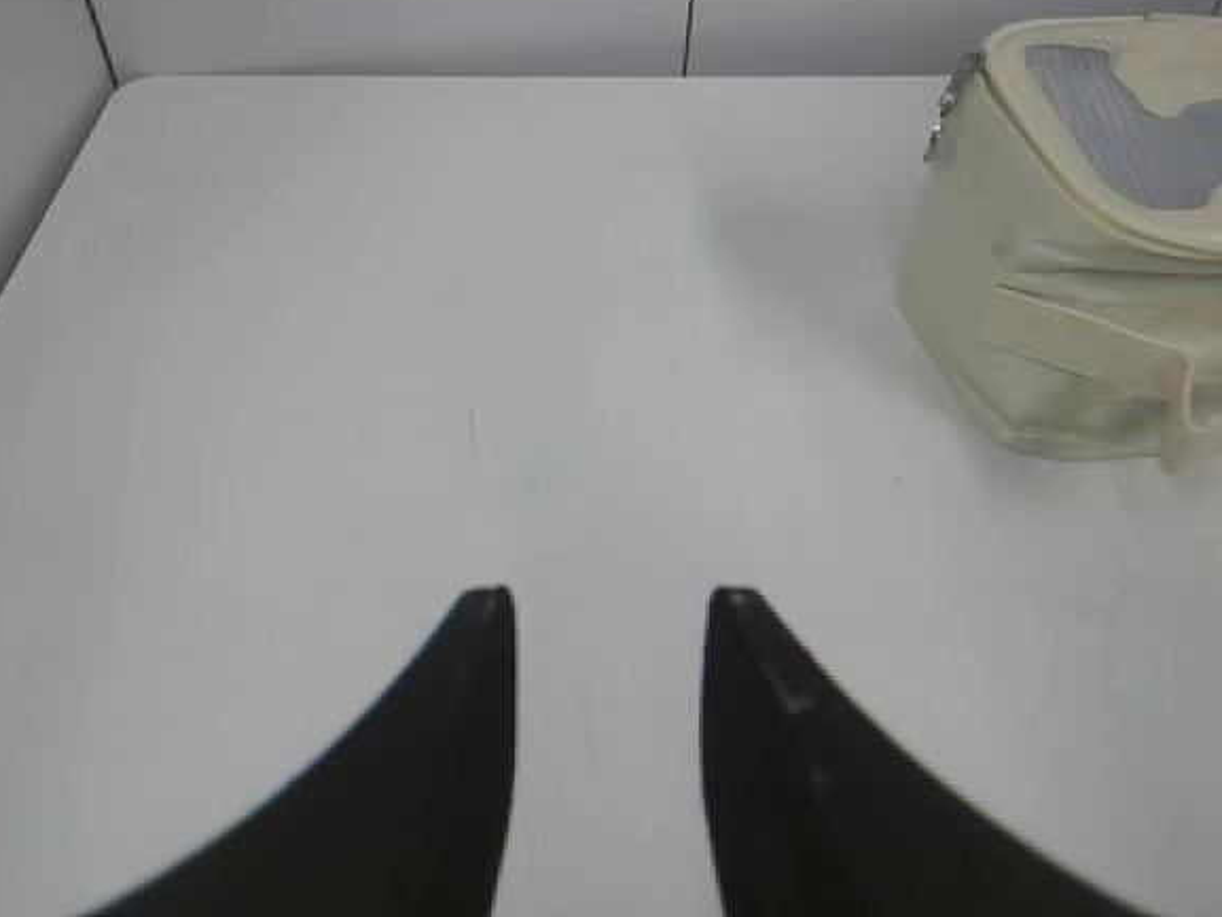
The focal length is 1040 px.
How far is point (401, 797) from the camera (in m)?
0.076
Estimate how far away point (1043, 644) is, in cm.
33.1
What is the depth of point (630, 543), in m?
0.353
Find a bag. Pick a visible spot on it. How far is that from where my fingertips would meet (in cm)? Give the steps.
Where the fingertips would meet: at (608, 659), depth ~ 12.0 cm
Bag: at (1081, 282), depth ~ 32.5 cm
Forward = object depth - fingertip depth = 32.5 - 12.0 = 20.5 cm
Right of the fingertips ~ 15.0 cm
Down from the fingertips ~ -6.2 cm
Straight-line distance = sqrt(forward**2 + right**2 + down**2) = sqrt(20.5**2 + 15.0**2 + (-6.2)**2) = 26.1 cm
